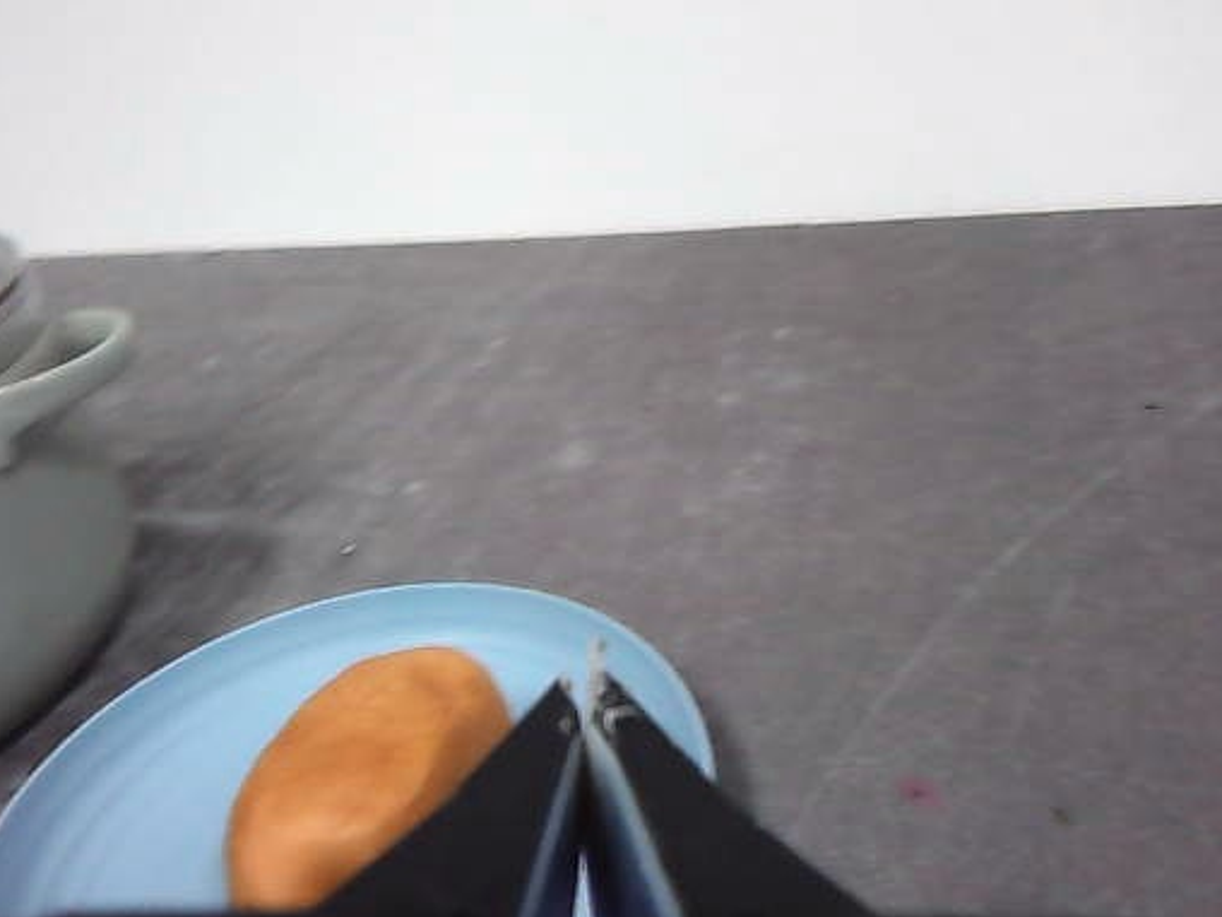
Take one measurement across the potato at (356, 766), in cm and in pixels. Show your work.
Real span ≈ 8.2 cm
Opposite edges: (226, 873), (482, 665)
Span in the image = √((482 − 226)² + (873 − 665)²) = 330 px
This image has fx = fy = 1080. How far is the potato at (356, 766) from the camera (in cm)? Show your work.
Depth = focal length × real span ÷ span in the image = 1080 × 8.2 ÷ 330 = 26.8 cm
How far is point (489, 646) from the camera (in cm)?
37.1
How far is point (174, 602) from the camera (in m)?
0.44
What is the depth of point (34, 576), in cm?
35.3
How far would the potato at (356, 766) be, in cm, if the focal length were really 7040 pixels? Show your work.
Depth = focal length × real span ÷ span in the image = 7040 × 8.2 ÷ 330 = 174.9 cm
